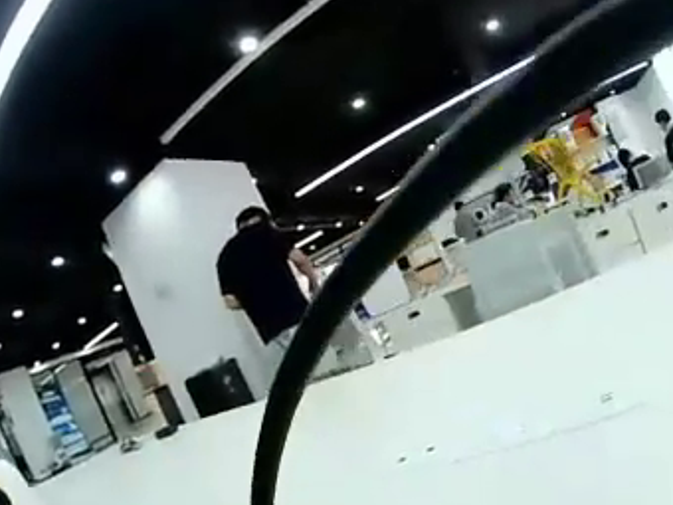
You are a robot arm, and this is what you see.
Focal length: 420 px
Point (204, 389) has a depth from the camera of 101.9 inches.
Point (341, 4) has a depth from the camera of 112.8 inches.
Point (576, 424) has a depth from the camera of 12.5 inches.
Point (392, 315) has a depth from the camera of 94.0 inches.
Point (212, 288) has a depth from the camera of 115.7 inches.
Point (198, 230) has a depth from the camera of 117.7 inches.
